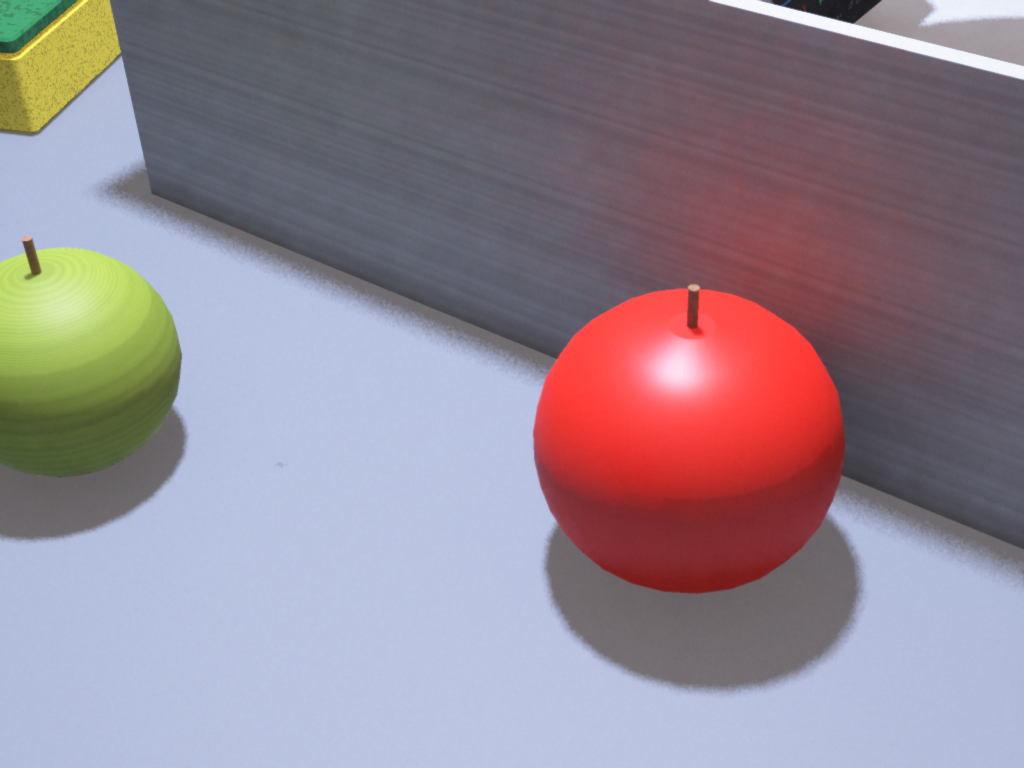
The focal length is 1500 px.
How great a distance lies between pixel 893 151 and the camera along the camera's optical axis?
0.328 meters

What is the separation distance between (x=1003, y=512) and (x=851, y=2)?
23.9 cm

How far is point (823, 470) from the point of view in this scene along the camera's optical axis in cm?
32.9

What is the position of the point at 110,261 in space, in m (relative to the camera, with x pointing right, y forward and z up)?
(-0.104, 0.388, 0.032)

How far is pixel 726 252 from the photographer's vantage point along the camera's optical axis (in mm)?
372

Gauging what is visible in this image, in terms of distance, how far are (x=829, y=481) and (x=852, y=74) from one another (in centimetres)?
8.9

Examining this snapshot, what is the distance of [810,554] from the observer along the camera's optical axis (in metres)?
0.367

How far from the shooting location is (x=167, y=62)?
0.469m

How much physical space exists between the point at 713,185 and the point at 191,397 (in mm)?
161

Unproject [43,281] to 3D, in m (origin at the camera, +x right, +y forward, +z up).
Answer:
(-0.116, 0.373, 0.025)

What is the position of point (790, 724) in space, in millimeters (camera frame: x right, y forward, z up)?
(61, 327, -74)

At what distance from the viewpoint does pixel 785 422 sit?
32.1 cm

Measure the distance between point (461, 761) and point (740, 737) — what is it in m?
0.060

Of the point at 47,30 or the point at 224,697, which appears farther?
the point at 47,30

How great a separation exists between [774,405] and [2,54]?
1.113 feet

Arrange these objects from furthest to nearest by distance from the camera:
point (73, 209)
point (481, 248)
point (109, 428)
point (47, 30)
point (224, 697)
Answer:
1. point (47, 30)
2. point (73, 209)
3. point (481, 248)
4. point (109, 428)
5. point (224, 697)

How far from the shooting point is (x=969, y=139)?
12.42 inches

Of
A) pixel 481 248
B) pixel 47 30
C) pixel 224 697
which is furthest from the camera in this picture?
pixel 47 30

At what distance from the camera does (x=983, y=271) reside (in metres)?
0.331

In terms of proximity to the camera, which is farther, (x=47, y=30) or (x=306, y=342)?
(x=47, y=30)

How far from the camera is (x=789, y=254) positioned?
0.361 metres

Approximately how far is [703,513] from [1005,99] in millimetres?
105

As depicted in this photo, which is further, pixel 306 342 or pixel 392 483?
pixel 306 342
